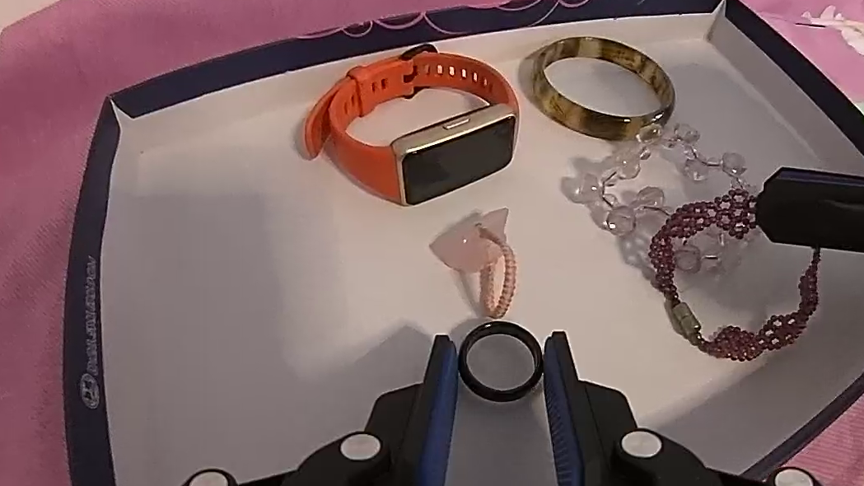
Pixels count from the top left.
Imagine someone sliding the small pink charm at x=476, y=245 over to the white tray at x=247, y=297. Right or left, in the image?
left
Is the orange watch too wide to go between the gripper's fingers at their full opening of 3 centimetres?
Yes
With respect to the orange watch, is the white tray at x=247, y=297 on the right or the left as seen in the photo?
left
